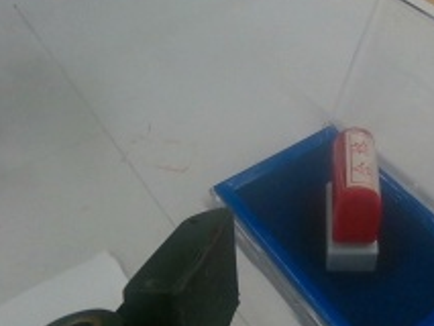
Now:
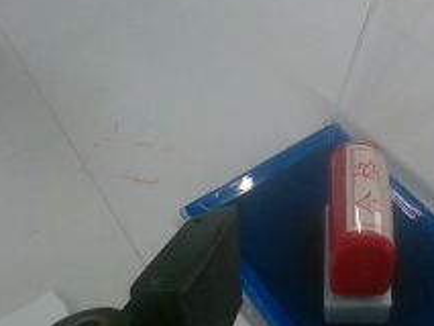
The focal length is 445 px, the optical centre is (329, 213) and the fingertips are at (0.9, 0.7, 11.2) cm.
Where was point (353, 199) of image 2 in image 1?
[351, 166]
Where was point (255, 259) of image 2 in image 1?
[271, 225]
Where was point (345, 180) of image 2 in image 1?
[345, 153]
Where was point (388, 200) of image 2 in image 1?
[376, 170]
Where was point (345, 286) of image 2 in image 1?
[344, 233]
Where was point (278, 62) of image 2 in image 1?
[282, 78]
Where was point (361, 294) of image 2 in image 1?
[355, 242]
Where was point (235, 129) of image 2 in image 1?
[248, 130]
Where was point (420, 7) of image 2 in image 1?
[400, 37]
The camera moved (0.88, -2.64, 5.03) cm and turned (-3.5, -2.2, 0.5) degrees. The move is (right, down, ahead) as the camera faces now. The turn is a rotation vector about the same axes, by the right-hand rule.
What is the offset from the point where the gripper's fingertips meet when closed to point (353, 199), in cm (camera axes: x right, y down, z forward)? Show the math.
In image 1: (351, 166)
Lens distortion: small
Without the rotation = (351, 166) rotated by (3.5, 2.2, -0.5) degrees = (368, 138)
Disparity in y = 138 - 199 = -61 px
Pixels from centre = 138 - 213 = -75 px
Depth = (focal length × move down - pixels from centre × move ahead) / disparity = (445 × (-2.64) - (-75) × 5.03) / (-61) = (-1174.8 - (-377.25)) / (-61) = -797.55 / (-61) = 13.1 cm
Right of the camera = (x - centre x) × depth / focal length = (353 - 329) × 13.1 / 445 = 0.7 cm
Down from the camera = (y - centre y) × depth / focal length = (199 - 213) × 13.1 / 445 = -0.4 cm
Offset = (right, down, depth) - fingertips = (0.7, -0.4, 13.1) - (0.9, 0.7, 11.2) = (-0.2, -1.1, 1.9) cm
Between the fingers? no
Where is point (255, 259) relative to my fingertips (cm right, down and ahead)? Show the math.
In image 1: (271, 225)
Lens distortion: small
Without the rotation = (271, 225) rotated by (3.5, 2.2, -0.5) degrees = (288, 198)
Disparity in y = 198 - 259 = -61 px
Pixels from centre = 198 - 213 = -15 px
Depth = (focal length × move down - pixels from centre × move ahead) / disparity = (445 × (-2.64) - (-15) × 5.03) / (-61) = (-1174.8 - (-75.45)) / (-61) = -1099.35 / (-61) = 18.0 cm
Right of the camera = (x - centre x) × depth / focal length = (255 - 329) × 18.0 / 445 = -3.0 cm
Down from the camera = (y - centre y) × depth / focal length = (259 - 213) × 18.0 / 445 = 1.9 cm
Offset = (right, down, depth) - fingertips = (-3.0, 1.9, 18.0) - (0.9, 0.7, 11.2) = (-3.9, 1.2, 6.8) cm
Between the fingers? no
